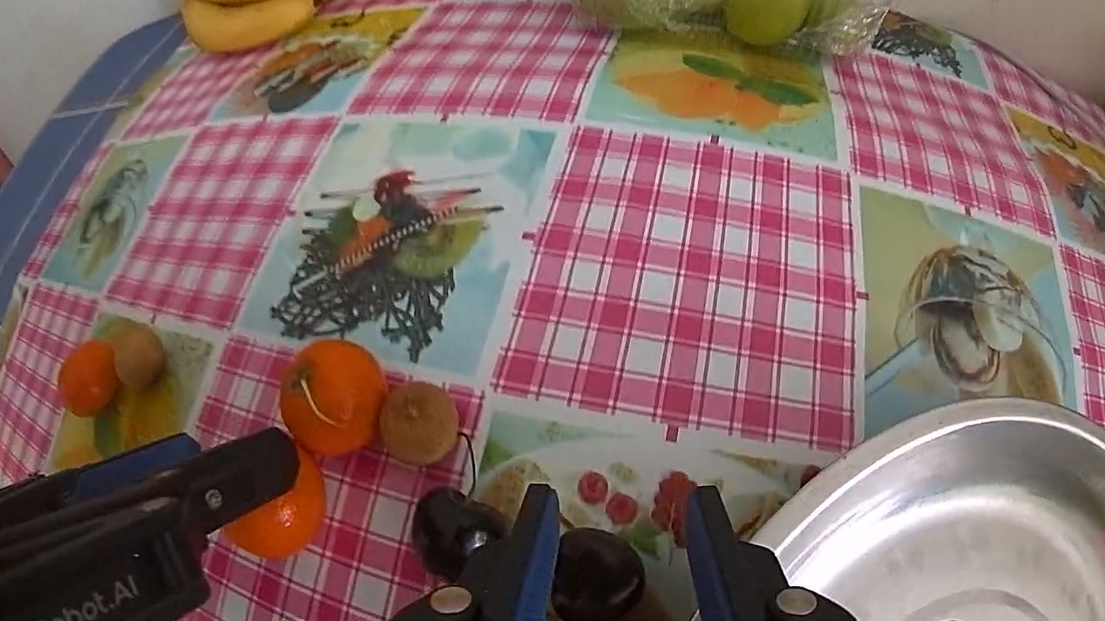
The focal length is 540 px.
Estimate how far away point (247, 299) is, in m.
0.191
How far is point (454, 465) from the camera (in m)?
0.165
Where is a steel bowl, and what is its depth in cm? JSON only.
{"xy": [1006, 516], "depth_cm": 14.9}
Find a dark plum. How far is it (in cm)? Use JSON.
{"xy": [599, 576], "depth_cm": 13.3}
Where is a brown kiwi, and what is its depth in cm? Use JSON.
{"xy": [420, 422], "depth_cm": 14.9}
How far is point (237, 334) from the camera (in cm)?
18.4
